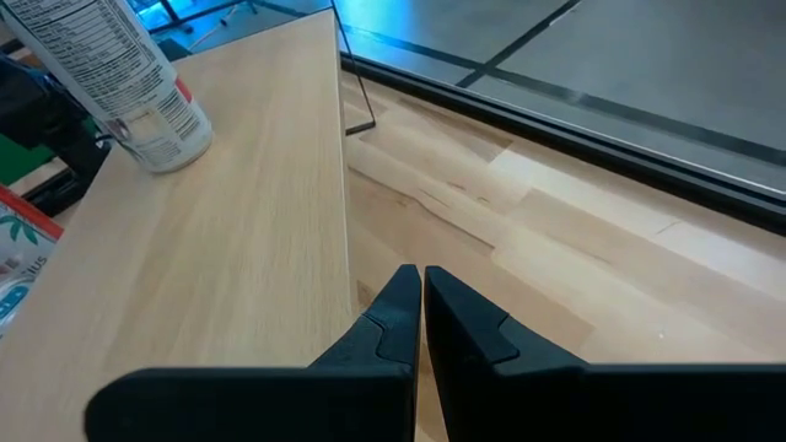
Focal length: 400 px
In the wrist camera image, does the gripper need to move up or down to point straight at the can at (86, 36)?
up
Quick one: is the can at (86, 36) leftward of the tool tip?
Yes
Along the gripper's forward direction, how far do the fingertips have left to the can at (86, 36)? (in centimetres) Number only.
12.8
